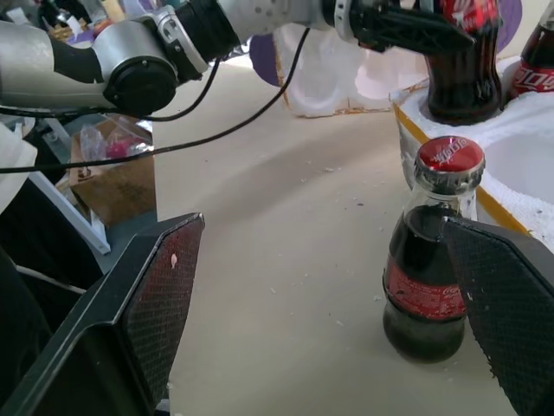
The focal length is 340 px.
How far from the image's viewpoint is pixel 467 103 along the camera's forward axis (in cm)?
27.2

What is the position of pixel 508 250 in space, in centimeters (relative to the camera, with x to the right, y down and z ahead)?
(5.0, 0.9, 7.2)

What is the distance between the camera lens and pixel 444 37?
0.240 meters

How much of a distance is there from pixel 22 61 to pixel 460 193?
327 millimetres

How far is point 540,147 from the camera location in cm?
26.0

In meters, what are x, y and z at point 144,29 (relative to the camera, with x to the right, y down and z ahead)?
(-0.116, -0.161, 0.306)

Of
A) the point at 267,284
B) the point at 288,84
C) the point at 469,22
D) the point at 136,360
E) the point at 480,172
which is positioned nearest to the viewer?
the point at 136,360

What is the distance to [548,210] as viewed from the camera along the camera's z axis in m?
0.201

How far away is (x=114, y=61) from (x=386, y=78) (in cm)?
33.9

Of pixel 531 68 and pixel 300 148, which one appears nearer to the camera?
pixel 531 68

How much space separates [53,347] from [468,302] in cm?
9.2

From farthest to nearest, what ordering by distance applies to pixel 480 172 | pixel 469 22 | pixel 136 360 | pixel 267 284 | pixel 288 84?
pixel 288 84 → pixel 267 284 → pixel 469 22 → pixel 480 172 → pixel 136 360

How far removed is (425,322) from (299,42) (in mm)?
359

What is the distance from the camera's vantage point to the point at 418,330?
0.222 m

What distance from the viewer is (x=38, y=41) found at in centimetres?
27.9

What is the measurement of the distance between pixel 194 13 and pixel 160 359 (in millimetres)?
308

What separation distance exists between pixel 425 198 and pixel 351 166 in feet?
0.876

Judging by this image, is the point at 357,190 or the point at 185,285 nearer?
the point at 185,285

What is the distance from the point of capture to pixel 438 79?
0.272m

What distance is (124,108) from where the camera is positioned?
319 millimetres

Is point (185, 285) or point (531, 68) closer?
point (185, 285)

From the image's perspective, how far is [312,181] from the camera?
0.422m

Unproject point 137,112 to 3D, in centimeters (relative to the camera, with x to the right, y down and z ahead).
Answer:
(-12.9, -9.1, 32.4)
